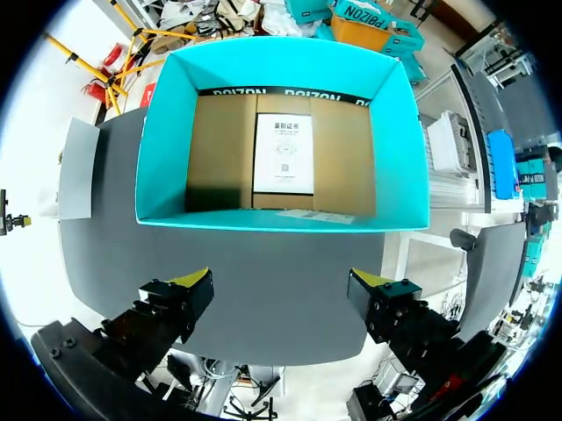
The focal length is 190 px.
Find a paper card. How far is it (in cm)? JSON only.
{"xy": [283, 153], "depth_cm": 34.9}
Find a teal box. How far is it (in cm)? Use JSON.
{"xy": [168, 132], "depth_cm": 25.0}
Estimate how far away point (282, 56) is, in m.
0.234
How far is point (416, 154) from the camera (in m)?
0.217
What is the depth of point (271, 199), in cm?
34.9
